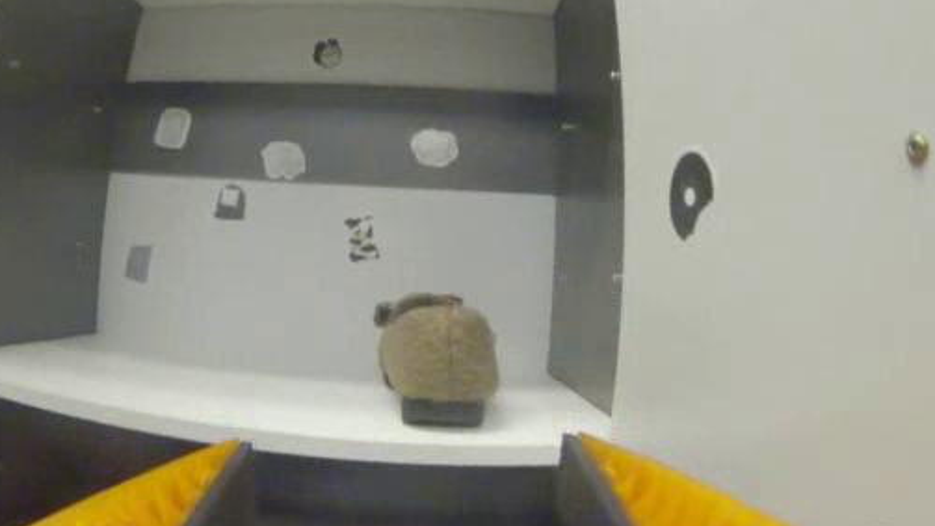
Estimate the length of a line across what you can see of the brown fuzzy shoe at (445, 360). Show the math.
True size ≈ 6.8 cm
Edges: (382, 368), (494, 354)
Size in the image = √((494 − 382)² + (368 − 354)²) = 113 px
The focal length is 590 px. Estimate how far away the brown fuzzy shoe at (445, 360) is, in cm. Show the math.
Depth = focal length × true size ÷ size in the image = 590 × 6.8 ÷ 113 = 35.5 cm
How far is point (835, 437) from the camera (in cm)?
12.8
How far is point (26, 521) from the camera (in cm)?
39.9
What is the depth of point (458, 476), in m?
0.547
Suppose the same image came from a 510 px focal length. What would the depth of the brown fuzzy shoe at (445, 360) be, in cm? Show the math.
Depth = focal length × true size ÷ size in the image = 510 × 6.8 ÷ 113 = 30.7 cm
